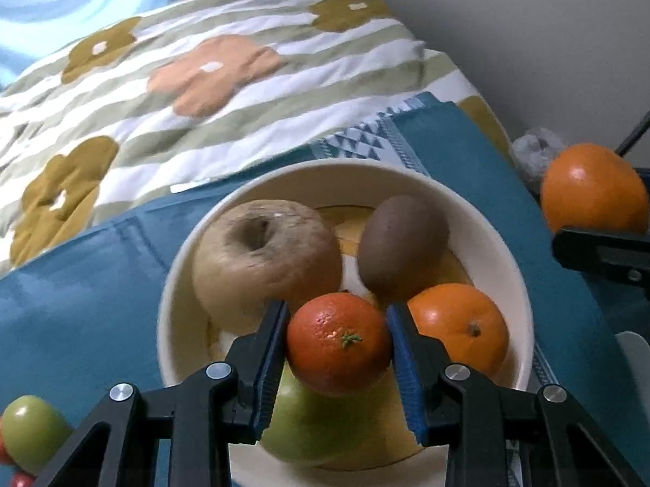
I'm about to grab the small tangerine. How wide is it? approximately 3.3 cm
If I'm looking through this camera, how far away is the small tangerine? approximately 9.1 cm
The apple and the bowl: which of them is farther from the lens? the bowl
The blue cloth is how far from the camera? approximately 17.4 cm
